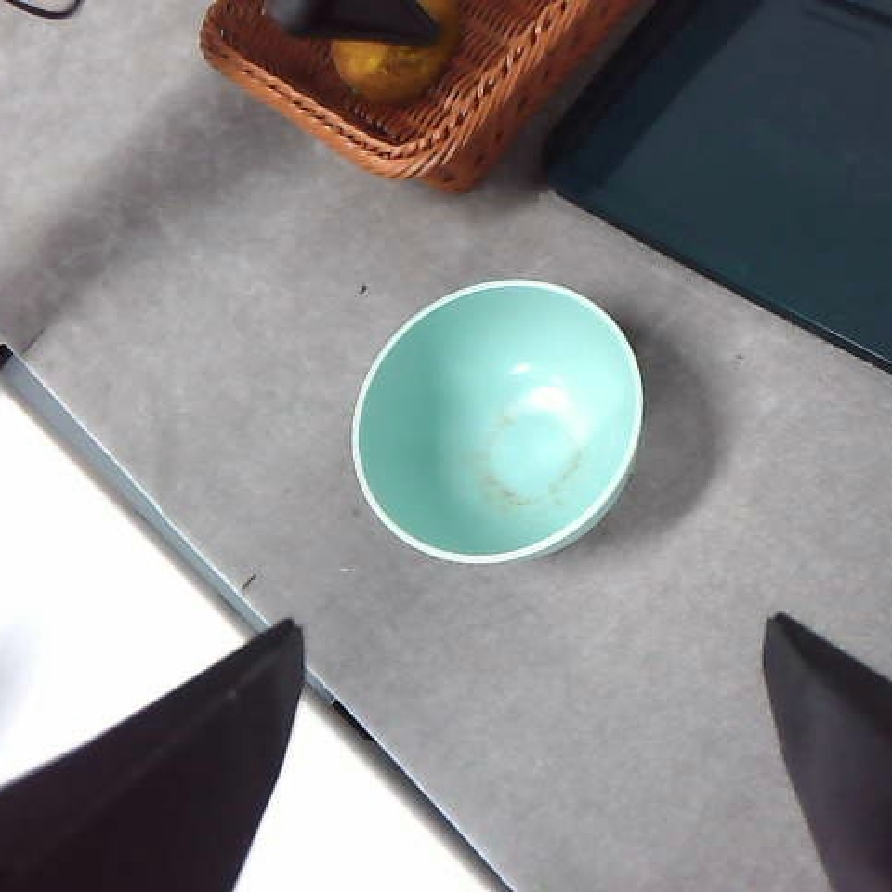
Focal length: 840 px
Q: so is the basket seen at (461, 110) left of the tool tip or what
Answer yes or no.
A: Yes
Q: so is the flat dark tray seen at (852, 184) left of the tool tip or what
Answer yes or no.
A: No
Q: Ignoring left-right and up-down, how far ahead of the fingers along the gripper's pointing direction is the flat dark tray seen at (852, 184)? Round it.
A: 11 in ahead.
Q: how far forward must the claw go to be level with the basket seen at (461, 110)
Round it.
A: 12 in in the pointing direction.
